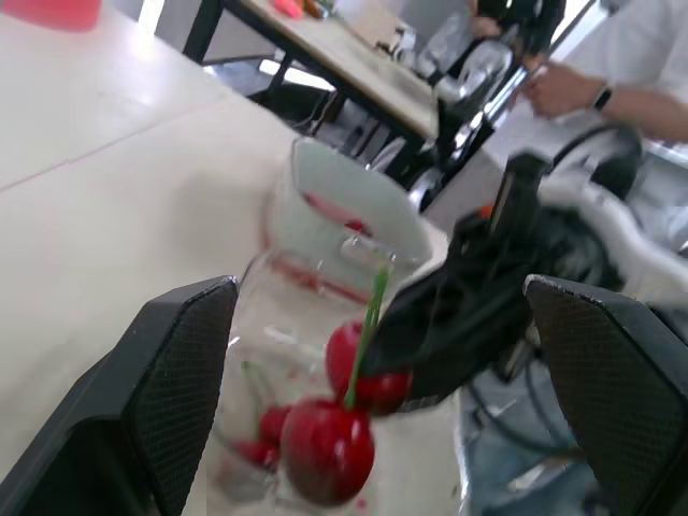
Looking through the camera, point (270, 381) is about 0.280 m away.
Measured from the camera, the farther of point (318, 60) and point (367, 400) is point (318, 60).
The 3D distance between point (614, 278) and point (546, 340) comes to 0.076 m.
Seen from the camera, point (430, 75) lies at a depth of 1.407 m.
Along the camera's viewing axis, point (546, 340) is 0.094 m out.
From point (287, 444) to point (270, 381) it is 0.167 m.
